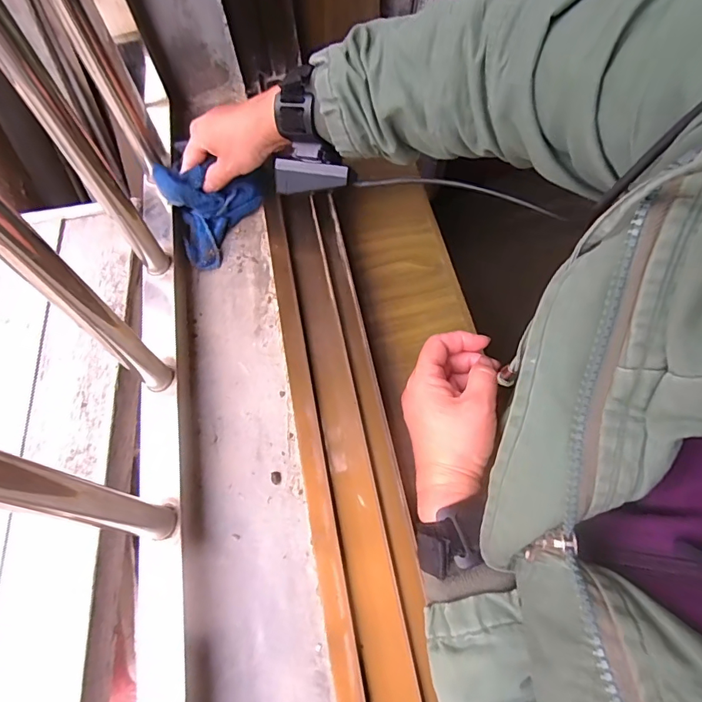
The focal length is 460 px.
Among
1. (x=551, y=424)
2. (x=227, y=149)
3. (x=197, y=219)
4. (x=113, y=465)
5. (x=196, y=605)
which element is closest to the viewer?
(x=551, y=424)

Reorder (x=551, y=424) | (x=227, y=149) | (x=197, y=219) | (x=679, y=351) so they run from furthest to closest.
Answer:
(x=197, y=219)
(x=227, y=149)
(x=551, y=424)
(x=679, y=351)

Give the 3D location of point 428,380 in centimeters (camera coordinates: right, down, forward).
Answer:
(5.3, 2.0, 31.5)

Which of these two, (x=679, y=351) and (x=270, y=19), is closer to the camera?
(x=679, y=351)

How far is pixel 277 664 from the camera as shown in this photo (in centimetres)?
31.1

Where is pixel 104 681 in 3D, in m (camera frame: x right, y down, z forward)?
(-0.170, 0.228, 0.318)

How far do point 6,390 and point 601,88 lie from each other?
0.482m

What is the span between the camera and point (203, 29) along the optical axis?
0.511 m

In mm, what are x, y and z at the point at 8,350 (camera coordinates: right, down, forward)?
(-307, -1, 413)

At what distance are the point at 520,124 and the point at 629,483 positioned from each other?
0.218 metres

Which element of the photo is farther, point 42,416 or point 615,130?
point 42,416

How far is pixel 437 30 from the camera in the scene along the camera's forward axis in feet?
0.966

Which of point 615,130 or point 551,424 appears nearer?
point 551,424

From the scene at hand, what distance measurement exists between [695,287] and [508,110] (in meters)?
0.190

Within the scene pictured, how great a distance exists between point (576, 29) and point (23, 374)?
0.473 metres

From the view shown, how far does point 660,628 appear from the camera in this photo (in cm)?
15.5

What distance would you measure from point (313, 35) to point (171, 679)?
616 mm

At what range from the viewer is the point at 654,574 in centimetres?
18.1

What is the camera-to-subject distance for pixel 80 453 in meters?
0.365

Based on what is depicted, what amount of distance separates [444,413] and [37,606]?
0.369 metres

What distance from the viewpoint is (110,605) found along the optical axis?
33.8 centimetres

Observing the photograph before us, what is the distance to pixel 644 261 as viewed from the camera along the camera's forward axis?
0.504ft

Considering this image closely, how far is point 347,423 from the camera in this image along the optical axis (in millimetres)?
363
